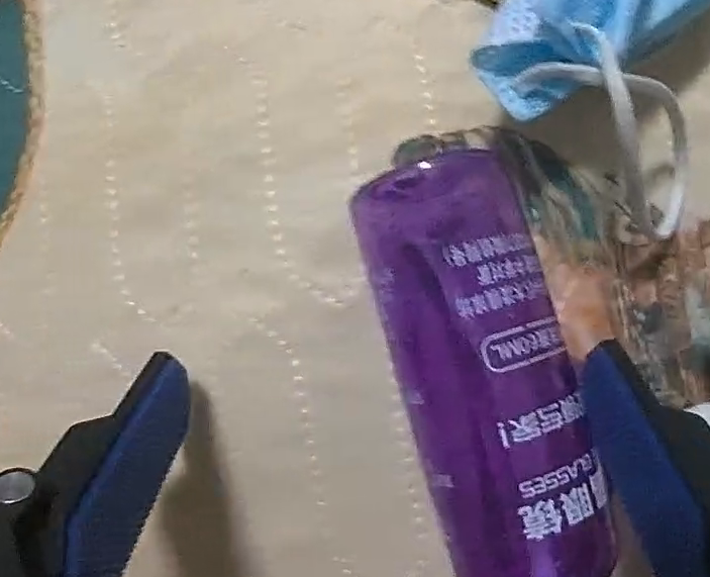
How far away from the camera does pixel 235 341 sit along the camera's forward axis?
0.421 feet

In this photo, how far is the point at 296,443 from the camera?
12.5 cm

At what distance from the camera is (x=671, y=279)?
12.6cm

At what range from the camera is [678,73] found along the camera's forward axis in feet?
0.421

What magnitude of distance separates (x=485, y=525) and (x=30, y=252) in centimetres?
11.4

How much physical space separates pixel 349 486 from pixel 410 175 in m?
0.064

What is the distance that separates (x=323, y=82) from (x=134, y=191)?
0.049 meters

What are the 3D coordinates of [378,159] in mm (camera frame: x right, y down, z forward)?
(5, -28, 132)

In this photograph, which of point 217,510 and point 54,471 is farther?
point 217,510

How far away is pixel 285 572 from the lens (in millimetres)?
122

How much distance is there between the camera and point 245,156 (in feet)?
0.436

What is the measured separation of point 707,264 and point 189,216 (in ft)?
0.382

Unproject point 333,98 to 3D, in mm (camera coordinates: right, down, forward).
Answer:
(-5, -42, 133)

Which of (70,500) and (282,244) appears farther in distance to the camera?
(282,244)

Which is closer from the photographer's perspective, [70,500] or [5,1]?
[70,500]

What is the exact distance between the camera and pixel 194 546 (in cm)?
12.3

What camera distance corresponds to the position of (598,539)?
10.4 centimetres
